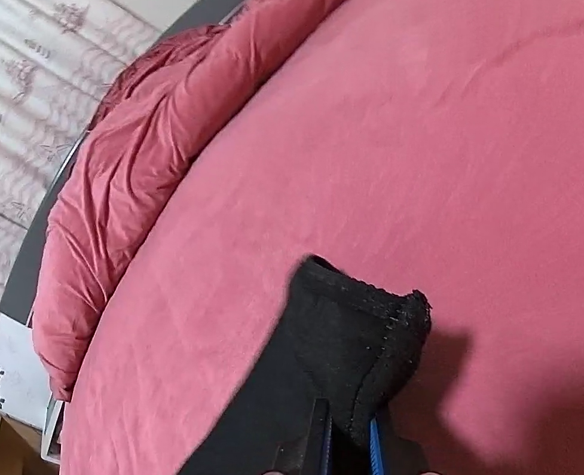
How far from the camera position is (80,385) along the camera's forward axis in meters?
0.767

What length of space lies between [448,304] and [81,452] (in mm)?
722

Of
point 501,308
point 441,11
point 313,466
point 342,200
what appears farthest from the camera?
point 441,11

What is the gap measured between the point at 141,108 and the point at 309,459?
108.9 centimetres

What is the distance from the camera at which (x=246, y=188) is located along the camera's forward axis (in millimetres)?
468

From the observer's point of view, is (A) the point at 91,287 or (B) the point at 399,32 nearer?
(B) the point at 399,32

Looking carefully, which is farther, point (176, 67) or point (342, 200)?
point (176, 67)

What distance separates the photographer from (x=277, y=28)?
810 mm

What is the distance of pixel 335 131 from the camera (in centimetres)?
37.0

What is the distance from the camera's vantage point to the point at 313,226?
29.6 cm

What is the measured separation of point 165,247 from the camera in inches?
25.36

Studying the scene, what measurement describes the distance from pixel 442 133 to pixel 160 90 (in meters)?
0.959

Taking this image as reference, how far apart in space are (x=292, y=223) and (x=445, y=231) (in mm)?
157

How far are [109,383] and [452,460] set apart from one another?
0.588 metres

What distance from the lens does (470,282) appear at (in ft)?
0.532

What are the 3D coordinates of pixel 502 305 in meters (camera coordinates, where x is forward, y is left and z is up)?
(0.143, -0.093, -0.028)

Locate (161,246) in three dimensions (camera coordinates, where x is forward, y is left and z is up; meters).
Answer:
(0.672, 0.249, -0.009)

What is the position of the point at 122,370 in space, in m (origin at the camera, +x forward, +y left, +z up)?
(0.505, 0.271, -0.190)

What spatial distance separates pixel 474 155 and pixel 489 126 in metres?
0.028

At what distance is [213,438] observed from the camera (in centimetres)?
19.4

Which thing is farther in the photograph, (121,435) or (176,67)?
(176,67)

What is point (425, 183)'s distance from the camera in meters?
0.226

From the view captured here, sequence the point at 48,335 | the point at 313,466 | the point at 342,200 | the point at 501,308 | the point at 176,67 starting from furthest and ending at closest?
the point at 176,67
the point at 48,335
the point at 342,200
the point at 501,308
the point at 313,466
